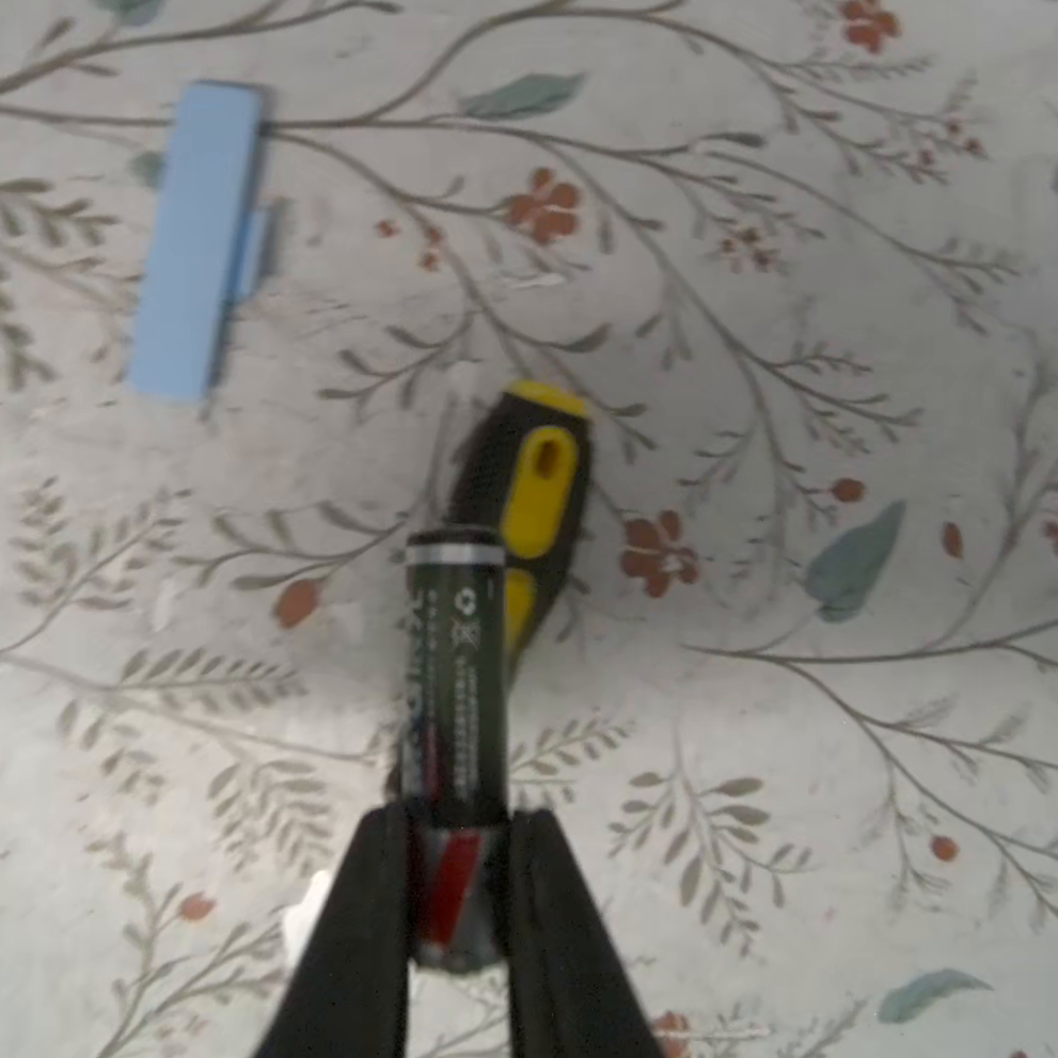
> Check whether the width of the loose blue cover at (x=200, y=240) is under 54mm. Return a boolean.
True
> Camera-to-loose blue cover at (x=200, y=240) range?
141mm
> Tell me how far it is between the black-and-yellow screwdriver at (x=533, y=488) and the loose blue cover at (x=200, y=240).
79mm
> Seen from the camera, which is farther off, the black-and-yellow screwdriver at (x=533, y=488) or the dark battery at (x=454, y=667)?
The black-and-yellow screwdriver
